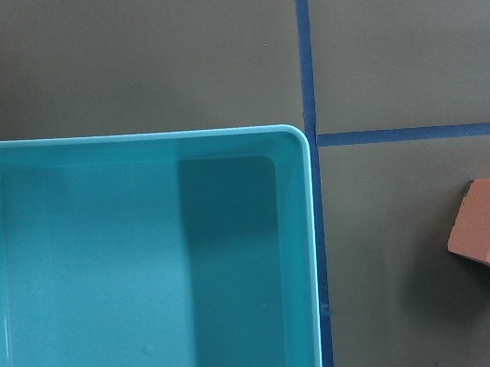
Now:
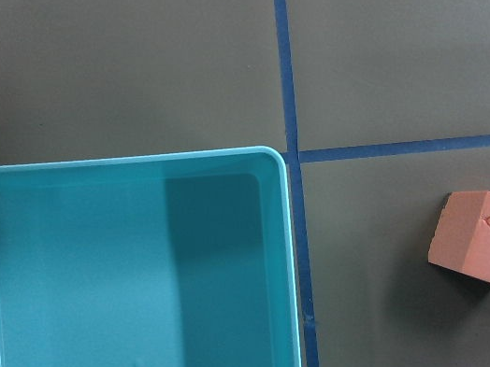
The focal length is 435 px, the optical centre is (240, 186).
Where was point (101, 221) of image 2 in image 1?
[111, 203]
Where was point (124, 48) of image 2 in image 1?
[137, 23]
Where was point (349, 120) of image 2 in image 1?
[369, 103]
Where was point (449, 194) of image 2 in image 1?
[471, 181]
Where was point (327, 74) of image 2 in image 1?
[348, 54]
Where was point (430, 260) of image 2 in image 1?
[450, 248]
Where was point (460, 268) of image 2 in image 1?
[484, 257]
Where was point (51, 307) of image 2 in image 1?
[59, 291]
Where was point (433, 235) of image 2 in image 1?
[453, 224]
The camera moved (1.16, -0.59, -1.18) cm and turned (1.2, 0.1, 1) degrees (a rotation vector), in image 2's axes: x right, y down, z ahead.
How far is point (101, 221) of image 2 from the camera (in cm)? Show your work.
Same point in image 1: (111, 203)
Lens distortion: small
With the camera's turn undone = (111, 203) rotated by (-1.2, -0.1, -1) degrees = (110, 214)
Shift in x = 110 − 101 = 9 px, too small to triangulate
Estimated depth ≈ 35.9 cm
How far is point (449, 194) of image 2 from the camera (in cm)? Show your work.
Same point in image 1: (471, 181)
Lens distortion: small
With the camera's turn undone = (471, 181) rotated by (-1.2, -0.1, -1) degrees = (470, 186)
Shift in x = 470 − 449 = 21 px
Pixels from centre = 470 − 240 = 230 px
Depth = (focal length × move right − pixels from centre × move ahead) / shift = (435 × 1.16 − 230 × (-1.18)) / 21 = (504.6 − (-271.4)) / 21 = 776 / 21 = 37.0 cm
